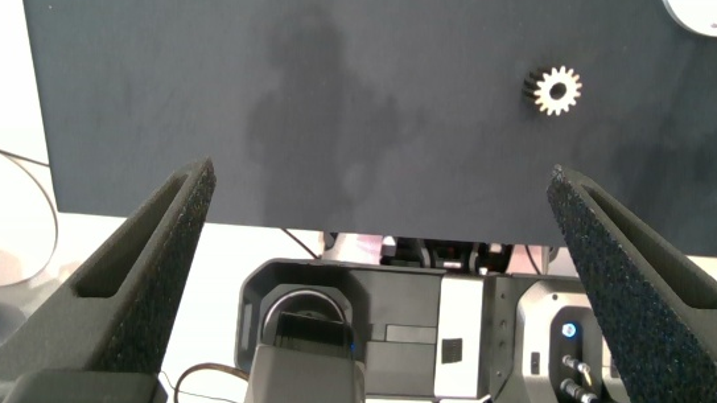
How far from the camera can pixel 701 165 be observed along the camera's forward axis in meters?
0.439

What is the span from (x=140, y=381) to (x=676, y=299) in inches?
3.67

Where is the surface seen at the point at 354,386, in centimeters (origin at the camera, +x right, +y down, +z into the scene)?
(-0.3, 13.9, 32.5)

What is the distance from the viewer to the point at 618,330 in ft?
0.312

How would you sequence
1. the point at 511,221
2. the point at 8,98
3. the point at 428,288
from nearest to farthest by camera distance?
the point at 511,221 < the point at 428,288 < the point at 8,98

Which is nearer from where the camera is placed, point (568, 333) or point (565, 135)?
point (565, 135)

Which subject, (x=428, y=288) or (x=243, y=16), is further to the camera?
(x=428, y=288)

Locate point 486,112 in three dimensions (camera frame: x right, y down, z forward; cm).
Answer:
(11.9, -8.3, 40.0)

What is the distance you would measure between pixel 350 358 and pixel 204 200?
0.862ft

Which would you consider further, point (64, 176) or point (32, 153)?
point (32, 153)

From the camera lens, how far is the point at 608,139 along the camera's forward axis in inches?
16.53

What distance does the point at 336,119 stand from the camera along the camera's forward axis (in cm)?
39.1

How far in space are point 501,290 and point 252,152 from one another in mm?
354

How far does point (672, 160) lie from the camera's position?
0.435 m

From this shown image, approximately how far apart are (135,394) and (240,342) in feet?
1.503

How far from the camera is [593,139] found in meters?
0.419

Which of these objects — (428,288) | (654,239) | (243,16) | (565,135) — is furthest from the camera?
(428,288)

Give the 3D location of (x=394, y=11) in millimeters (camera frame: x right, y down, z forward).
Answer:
(30, -161, 359)

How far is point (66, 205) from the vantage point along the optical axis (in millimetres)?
402

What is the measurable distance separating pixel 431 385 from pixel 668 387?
46.5 cm

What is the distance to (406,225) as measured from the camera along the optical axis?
441mm

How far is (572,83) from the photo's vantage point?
1.215ft

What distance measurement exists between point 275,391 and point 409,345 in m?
0.233
